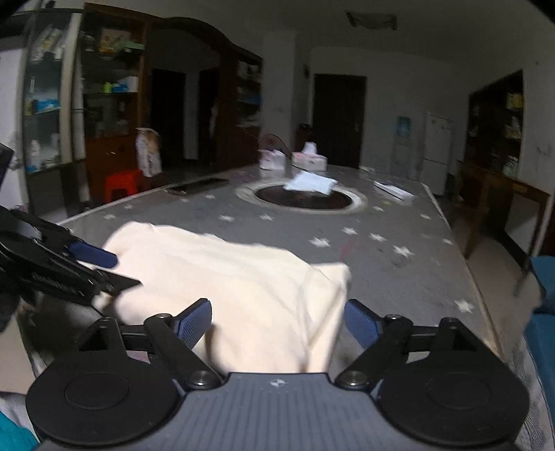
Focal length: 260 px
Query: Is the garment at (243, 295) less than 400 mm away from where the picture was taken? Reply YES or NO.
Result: YES
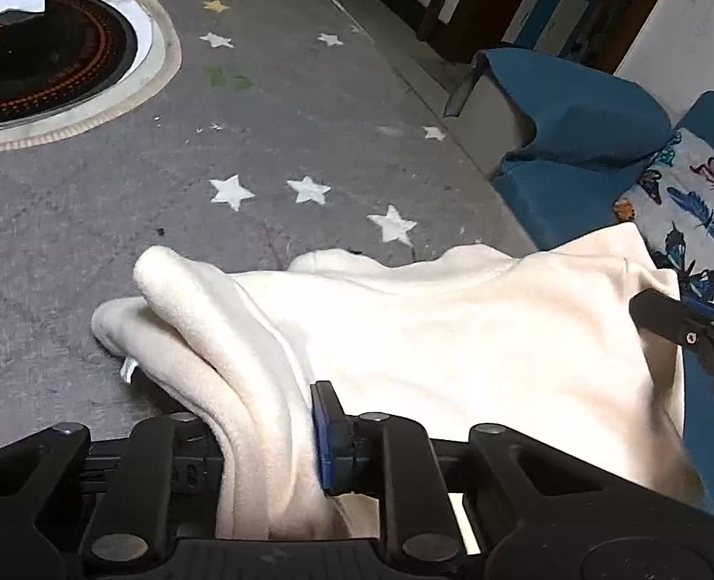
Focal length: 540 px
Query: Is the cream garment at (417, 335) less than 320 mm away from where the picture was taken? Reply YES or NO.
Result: YES
